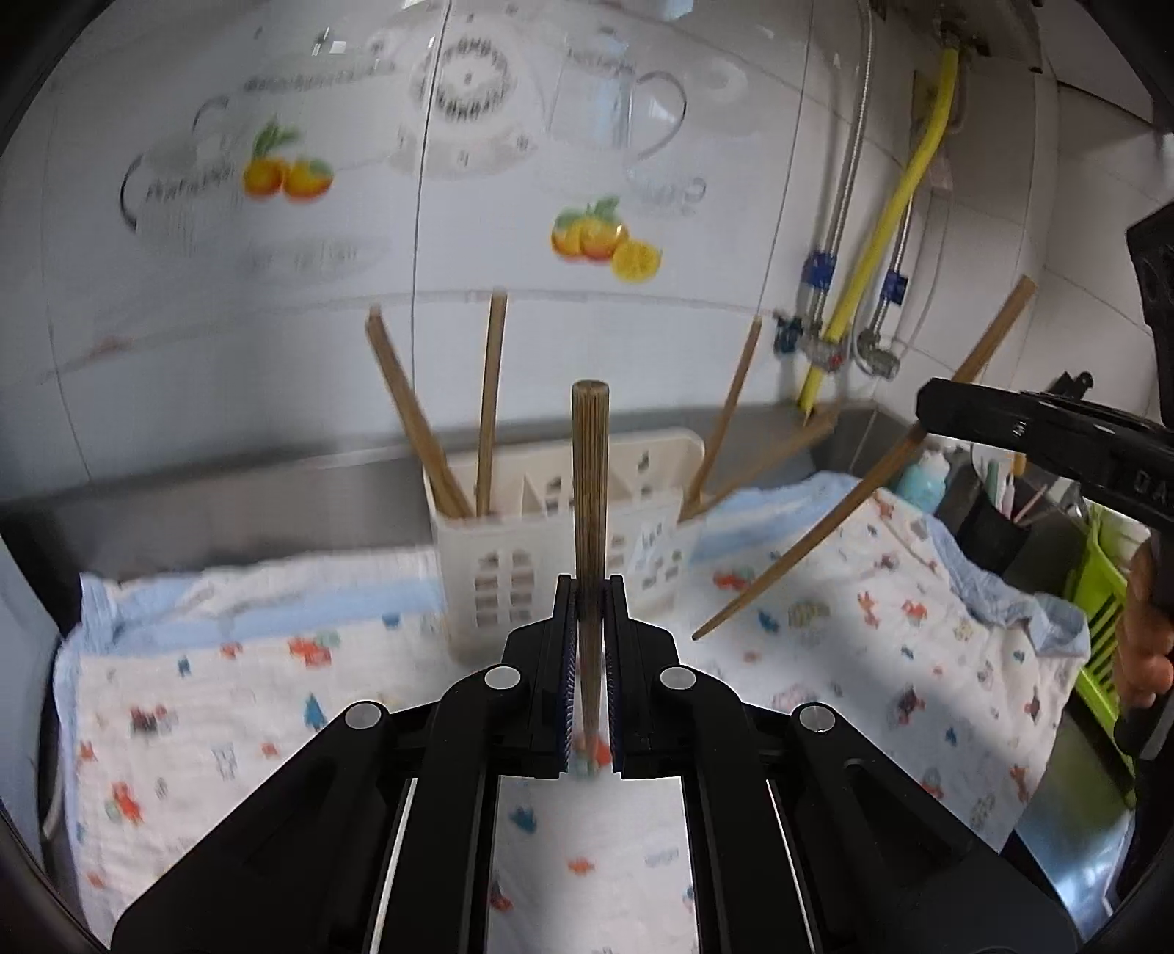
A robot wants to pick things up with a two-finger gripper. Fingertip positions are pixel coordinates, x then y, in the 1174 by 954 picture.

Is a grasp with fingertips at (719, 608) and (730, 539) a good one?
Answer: No

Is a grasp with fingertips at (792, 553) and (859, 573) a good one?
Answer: No

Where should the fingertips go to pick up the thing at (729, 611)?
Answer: [[770, 537], [779, 625]]

